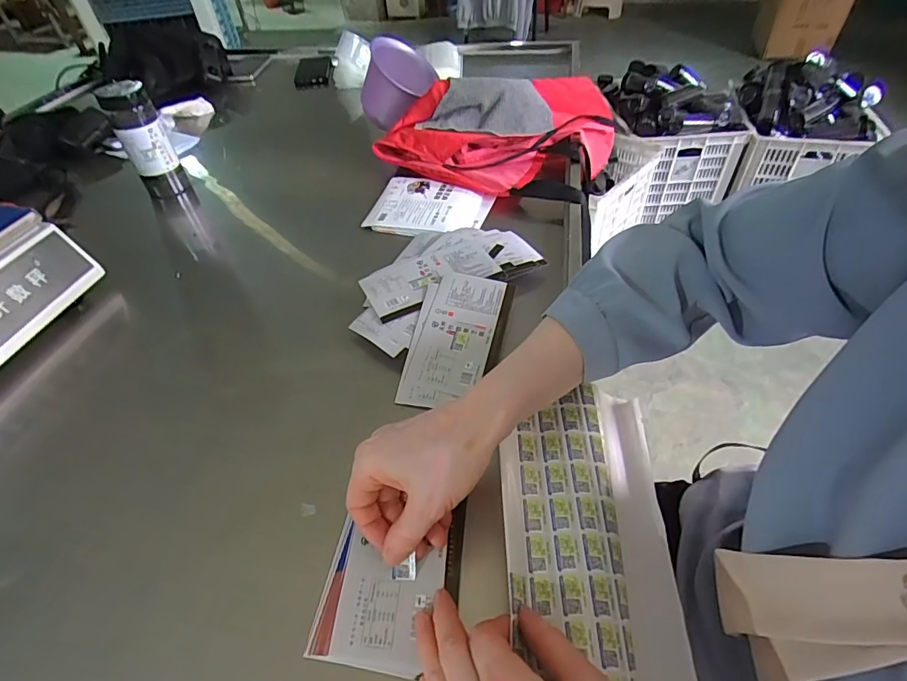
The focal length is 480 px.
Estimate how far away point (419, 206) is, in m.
0.680
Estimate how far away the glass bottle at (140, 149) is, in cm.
75.1
